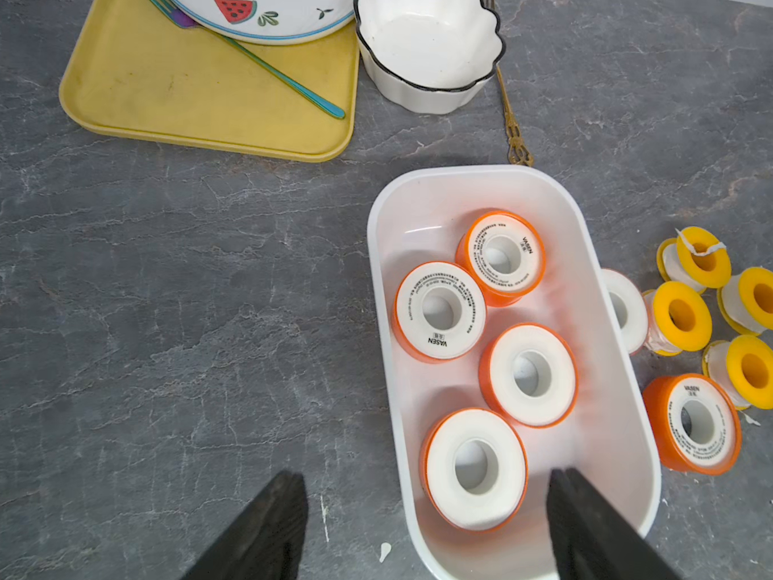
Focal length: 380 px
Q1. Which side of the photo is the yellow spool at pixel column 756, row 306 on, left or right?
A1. right

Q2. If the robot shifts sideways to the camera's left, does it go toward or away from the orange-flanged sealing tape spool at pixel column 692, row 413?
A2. away from

